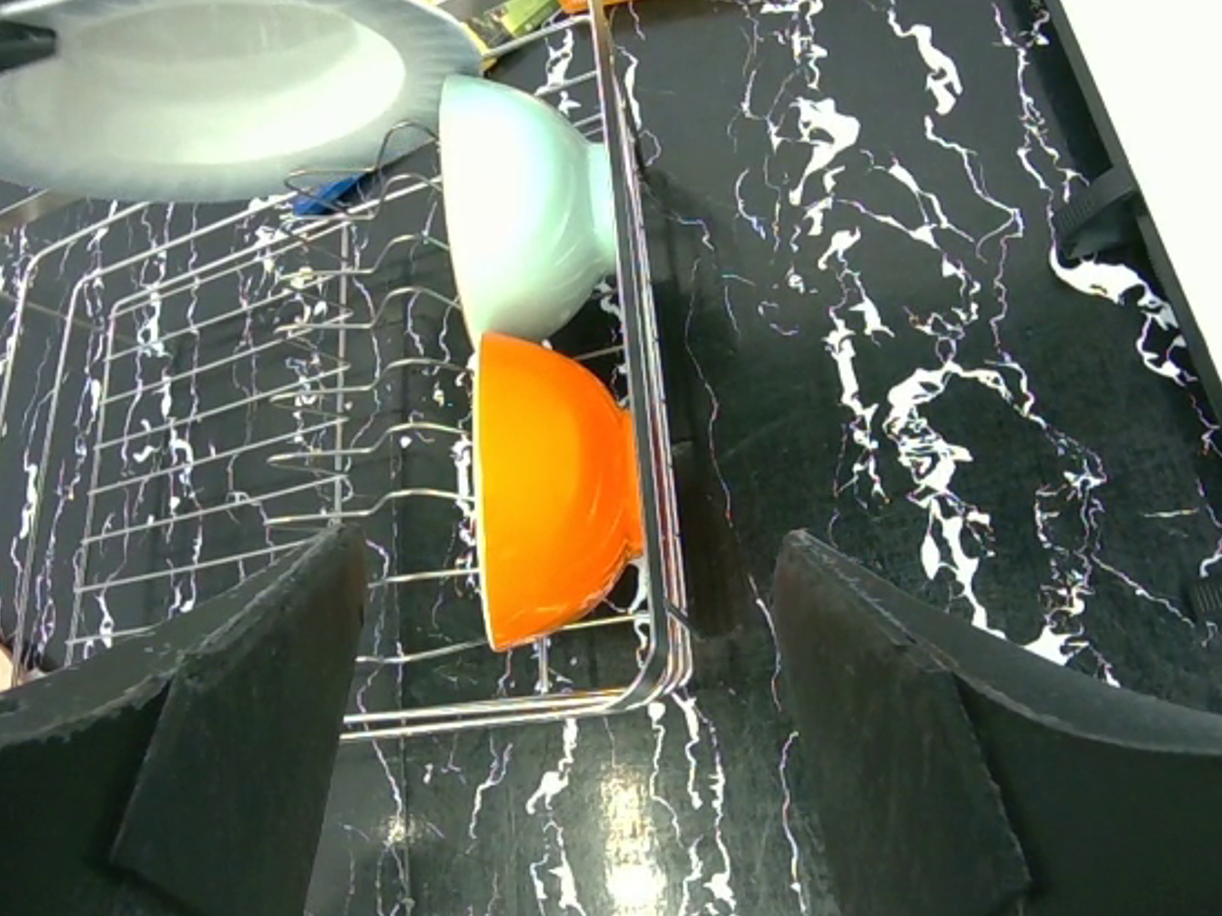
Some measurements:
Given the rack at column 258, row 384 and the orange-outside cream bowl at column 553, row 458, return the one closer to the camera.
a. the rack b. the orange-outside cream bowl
b

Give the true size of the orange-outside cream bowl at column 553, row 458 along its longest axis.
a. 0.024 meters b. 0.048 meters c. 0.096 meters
c

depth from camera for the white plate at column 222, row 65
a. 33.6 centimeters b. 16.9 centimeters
a

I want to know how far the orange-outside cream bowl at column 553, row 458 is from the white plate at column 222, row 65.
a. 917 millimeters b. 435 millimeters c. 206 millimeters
c

